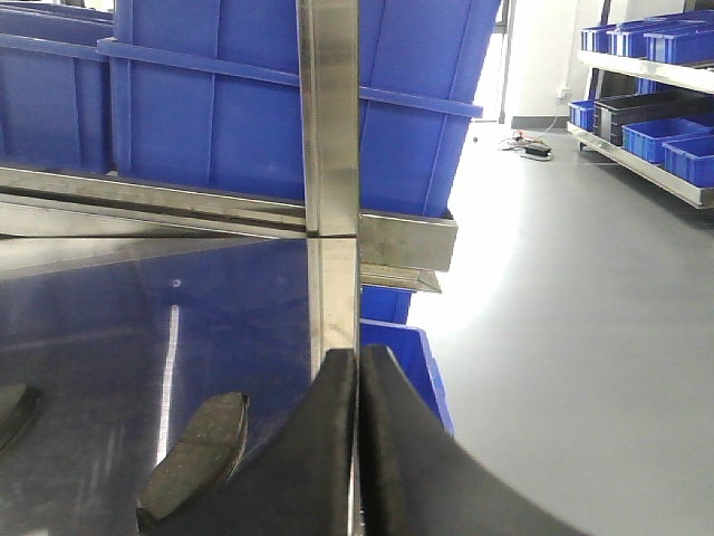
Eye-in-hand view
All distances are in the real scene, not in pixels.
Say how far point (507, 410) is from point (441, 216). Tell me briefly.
Around 49.8 inches.
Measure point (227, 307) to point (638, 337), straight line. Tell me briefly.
83.4 inches
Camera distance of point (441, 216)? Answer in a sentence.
Point (441, 216) sits about 30.2 inches away.
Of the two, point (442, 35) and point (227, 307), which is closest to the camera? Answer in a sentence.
I'd say point (227, 307).
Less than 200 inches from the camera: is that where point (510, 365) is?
Yep
